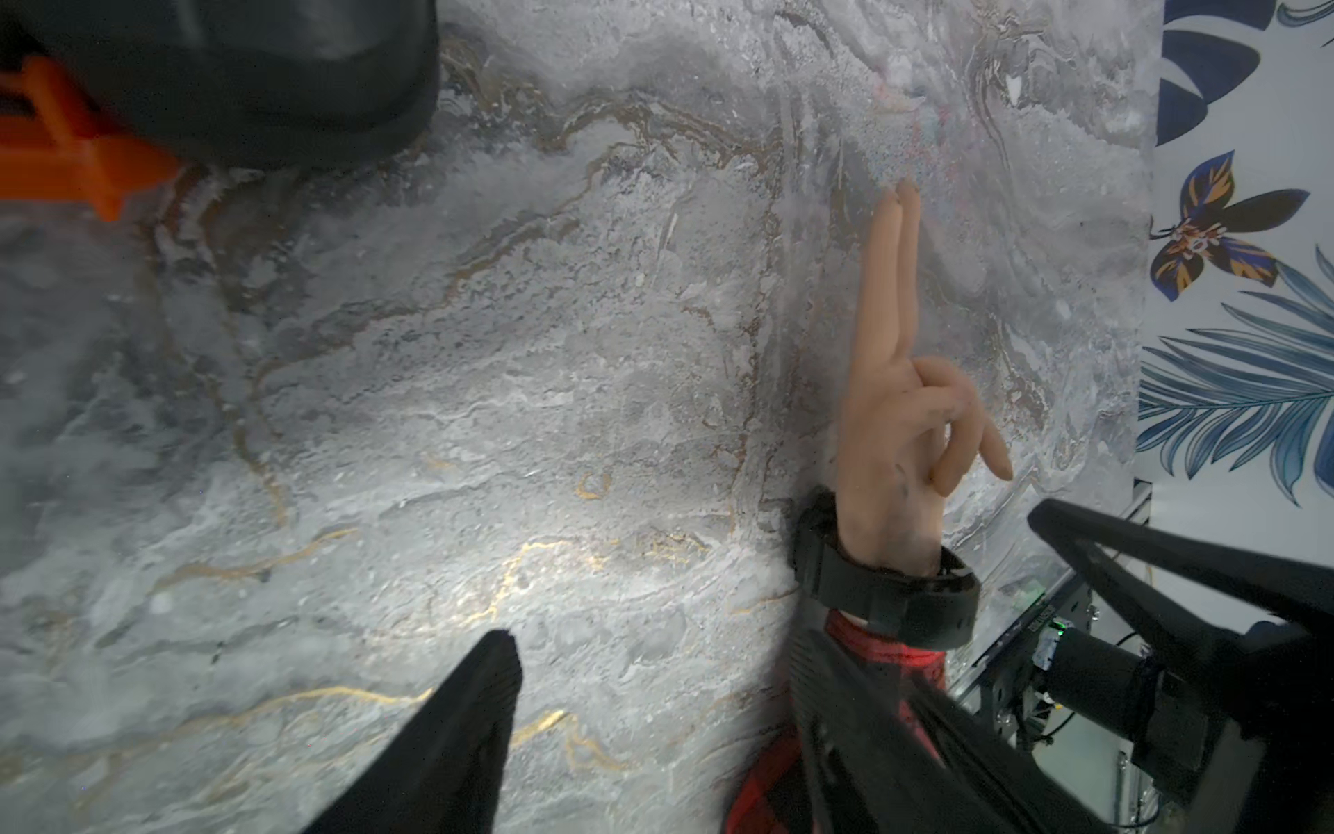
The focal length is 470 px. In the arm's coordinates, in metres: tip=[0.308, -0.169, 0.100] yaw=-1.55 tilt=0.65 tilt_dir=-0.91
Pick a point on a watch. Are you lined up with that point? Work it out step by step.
Watch: at (914, 609)
Where the gripper would land, going straight down: (530, 520)
Gap right in the picture ≈ 0.159 m
Gap up in the picture ≈ -0.053 m
Picture right, in the arm's axes = (cos(yaw), sin(yaw)) = (cos(-1.55), sin(-1.55)) = (0.021, -1.000)
Picture up, in the arm's axes = (-sin(yaw), cos(yaw)) = (1.000, 0.021)
Move = gap right × picture right + gap up × picture up = 0.159 × (0.021, -1.000) + (-0.053) × (1.000, 0.021) = (-0.050, -0.160) m
Goal = tip + move = (0.308, -0.169) + (-0.050, -0.160) = (0.258, -0.329) m
Length of the move = √((-0.050)² + (-0.160)²) = 0.168 m
Lined up (within 0.02 m)? 0.168 ≥ 0.02, so no
